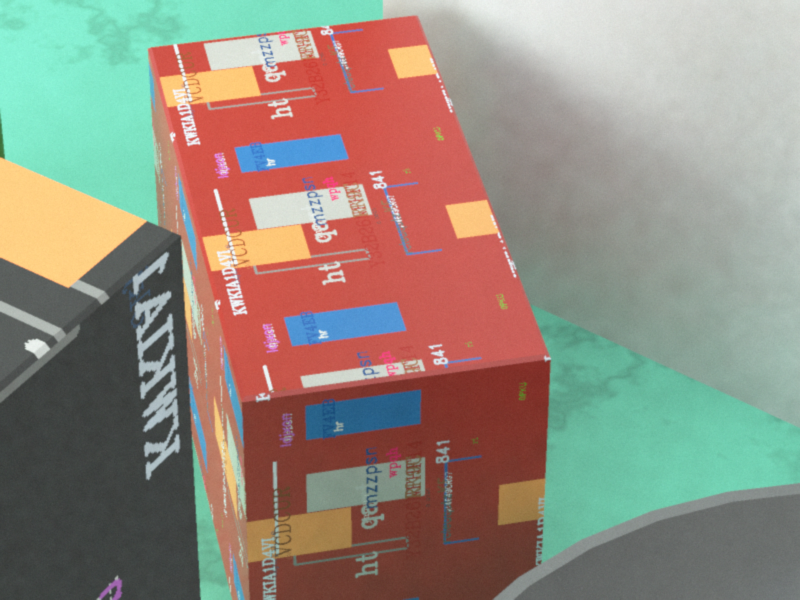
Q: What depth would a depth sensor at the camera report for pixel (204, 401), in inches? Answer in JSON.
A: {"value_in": 26.6}
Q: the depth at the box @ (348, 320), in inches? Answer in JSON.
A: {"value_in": 24.4}
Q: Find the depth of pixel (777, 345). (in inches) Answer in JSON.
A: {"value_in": 27.9}
